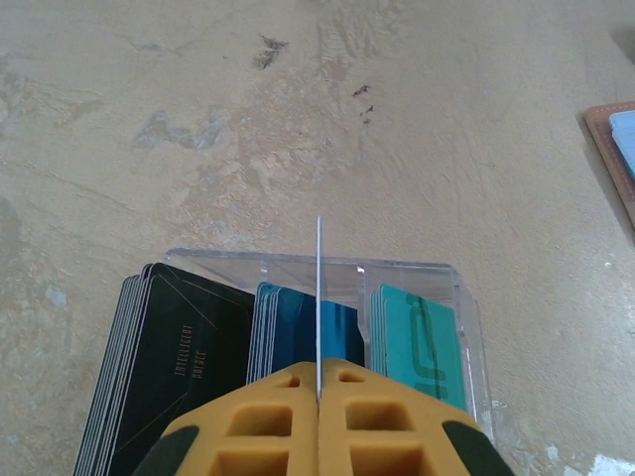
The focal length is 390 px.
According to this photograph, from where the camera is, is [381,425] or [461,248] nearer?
[381,425]

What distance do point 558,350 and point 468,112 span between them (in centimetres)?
13.4

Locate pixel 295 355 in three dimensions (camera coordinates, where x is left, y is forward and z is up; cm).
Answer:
(0.6, 11.9, -3.7)

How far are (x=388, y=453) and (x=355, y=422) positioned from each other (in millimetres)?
15

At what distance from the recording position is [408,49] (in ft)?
0.81

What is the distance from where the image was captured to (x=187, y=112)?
25.0 cm

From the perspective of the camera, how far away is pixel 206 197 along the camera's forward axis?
0.22m

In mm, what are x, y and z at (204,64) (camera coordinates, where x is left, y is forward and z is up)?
(75, 267, 118)

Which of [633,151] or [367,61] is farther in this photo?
[367,61]

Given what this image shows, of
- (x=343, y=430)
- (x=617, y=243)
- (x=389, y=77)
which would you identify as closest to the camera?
(x=343, y=430)

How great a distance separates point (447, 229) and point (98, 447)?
0.16 metres

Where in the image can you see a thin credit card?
(317,298)

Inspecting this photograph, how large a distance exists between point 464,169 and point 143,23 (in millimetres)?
265

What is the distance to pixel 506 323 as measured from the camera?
0.555 feet

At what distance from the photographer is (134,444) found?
9.7 centimetres

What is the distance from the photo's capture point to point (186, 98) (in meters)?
0.26

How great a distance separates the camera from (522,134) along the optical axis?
210mm

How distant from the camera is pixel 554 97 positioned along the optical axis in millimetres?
218
